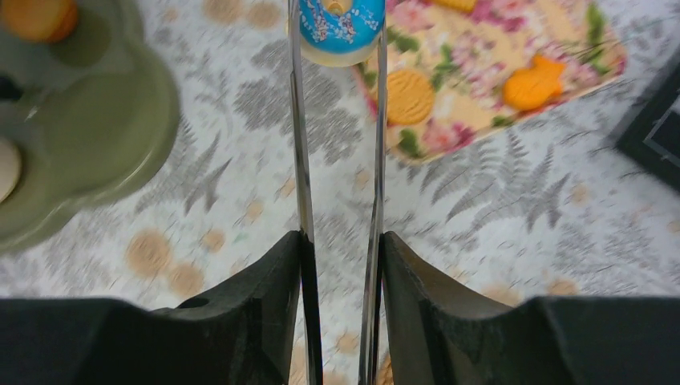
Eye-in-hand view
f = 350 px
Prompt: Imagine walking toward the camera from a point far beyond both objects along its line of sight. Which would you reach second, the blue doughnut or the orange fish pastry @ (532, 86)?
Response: the blue doughnut

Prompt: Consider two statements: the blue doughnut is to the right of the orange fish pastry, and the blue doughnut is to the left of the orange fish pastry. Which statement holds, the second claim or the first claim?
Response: the second claim

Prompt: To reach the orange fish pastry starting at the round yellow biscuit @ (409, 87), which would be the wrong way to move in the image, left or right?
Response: left

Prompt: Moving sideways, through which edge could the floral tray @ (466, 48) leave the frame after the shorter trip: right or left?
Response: right

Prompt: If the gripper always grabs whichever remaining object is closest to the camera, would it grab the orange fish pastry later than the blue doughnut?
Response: yes

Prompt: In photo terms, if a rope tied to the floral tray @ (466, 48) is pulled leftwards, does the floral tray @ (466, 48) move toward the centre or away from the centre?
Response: toward the centre

